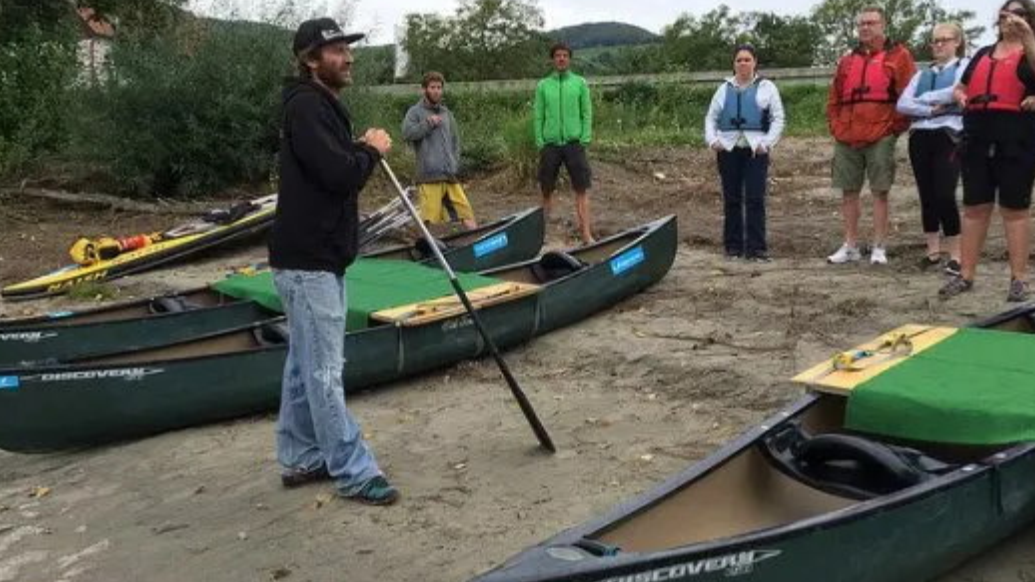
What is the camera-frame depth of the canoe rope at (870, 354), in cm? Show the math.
Opposite edges: (832, 365), (912, 341)
Real size parallel to the image plane ≈ 35.3 cm
Apparent size = √((912 − 832)² + (365 − 341)²) = 84 px
Focal length ≈ 1080 px
Depth = focal length × real size / apparent size = 1080 × 35.3 / 84 = 453.9 cm
